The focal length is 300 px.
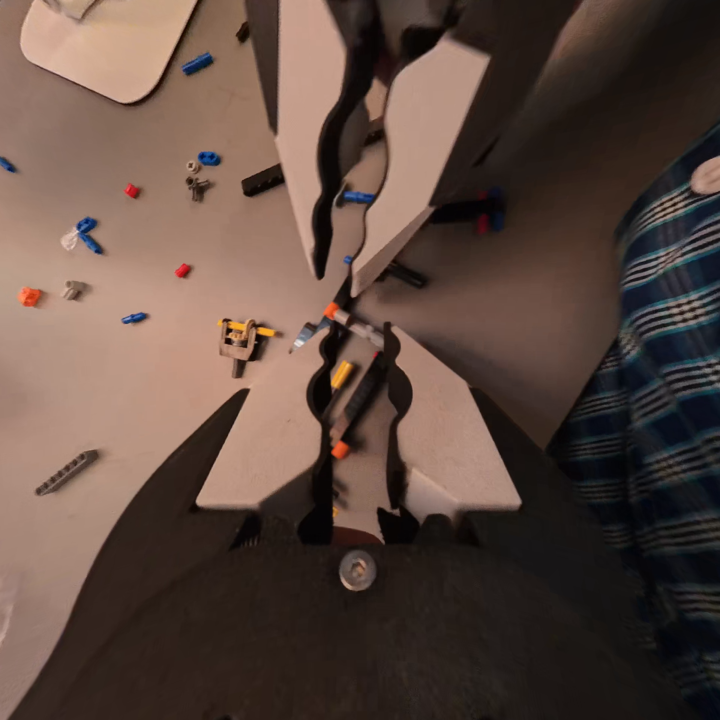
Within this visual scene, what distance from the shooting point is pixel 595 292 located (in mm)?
156

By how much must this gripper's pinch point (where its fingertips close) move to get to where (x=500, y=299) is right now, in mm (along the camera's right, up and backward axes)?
(77, 18, -15)

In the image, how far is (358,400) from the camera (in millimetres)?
171

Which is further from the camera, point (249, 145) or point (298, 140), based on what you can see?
point (249, 145)

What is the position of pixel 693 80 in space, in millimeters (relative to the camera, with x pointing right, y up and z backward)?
(166, 139, -150)

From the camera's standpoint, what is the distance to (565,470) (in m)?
0.161

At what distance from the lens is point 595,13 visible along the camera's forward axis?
162 millimetres

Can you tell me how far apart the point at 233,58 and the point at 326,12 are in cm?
18.8

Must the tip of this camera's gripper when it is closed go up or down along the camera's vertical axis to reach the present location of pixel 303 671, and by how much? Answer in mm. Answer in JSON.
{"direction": "down", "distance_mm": 56}

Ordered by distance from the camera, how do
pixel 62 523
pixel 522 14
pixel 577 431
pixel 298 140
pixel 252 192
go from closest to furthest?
pixel 522 14 → pixel 298 140 → pixel 577 431 → pixel 252 192 → pixel 62 523

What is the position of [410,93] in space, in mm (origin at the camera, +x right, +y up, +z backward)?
(16, 82, -93)

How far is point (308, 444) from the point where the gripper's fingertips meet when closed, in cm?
8.5

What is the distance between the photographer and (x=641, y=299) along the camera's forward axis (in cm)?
10.5

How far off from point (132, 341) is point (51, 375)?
0.082m

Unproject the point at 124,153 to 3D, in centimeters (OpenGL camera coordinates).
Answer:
(-18.3, 16.0, -23.4)

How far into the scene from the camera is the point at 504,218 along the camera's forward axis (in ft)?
0.550

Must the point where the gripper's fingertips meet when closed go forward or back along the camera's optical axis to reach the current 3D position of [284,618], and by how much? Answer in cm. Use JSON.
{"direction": "back", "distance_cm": 10.8}

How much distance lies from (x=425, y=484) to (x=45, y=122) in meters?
0.408

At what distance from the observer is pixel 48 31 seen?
255mm

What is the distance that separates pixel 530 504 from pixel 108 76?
0.385 meters

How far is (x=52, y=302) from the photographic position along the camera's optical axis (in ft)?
0.796

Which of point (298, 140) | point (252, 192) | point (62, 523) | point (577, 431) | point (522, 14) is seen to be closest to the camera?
point (522, 14)

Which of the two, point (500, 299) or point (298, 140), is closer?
point (298, 140)

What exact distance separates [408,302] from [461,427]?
0.110 m

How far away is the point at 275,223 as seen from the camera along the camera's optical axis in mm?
201

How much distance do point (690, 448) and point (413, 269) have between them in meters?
0.138
